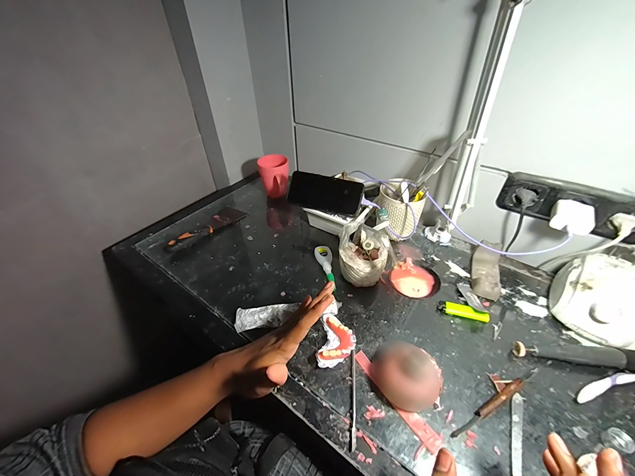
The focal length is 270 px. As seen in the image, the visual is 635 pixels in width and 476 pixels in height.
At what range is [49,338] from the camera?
648 millimetres

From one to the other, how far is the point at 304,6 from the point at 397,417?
2.638ft

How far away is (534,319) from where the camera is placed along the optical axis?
1.505 ft

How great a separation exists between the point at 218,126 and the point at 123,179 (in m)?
0.264

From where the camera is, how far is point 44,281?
588 mm

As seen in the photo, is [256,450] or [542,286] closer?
[256,450]

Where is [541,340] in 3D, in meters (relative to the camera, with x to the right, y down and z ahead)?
(0.358, 0.164, 0.428)

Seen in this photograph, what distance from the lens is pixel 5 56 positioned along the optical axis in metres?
0.378

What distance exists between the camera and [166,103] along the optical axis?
63.4cm

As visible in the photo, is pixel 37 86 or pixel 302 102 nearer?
pixel 37 86

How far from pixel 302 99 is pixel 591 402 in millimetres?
786

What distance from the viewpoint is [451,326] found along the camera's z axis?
0.449 meters

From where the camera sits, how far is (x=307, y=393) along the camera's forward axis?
37.8cm

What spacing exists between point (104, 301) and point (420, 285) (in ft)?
2.565

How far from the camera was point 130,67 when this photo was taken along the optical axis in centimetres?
54.1

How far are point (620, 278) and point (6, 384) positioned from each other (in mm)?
1232

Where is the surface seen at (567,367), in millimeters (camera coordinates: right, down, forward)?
(367, 190, 394)

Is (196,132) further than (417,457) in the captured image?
Yes

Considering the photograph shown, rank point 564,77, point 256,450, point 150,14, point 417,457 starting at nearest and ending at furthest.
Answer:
1. point 417,457
2. point 256,450
3. point 150,14
4. point 564,77

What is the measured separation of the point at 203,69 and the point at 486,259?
0.754 m

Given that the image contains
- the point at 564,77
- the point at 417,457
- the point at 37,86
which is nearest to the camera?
the point at 417,457

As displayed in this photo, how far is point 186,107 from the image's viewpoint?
67.0 cm

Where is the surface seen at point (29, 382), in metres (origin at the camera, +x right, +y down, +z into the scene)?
(-0.692, 0.346, 0.644)
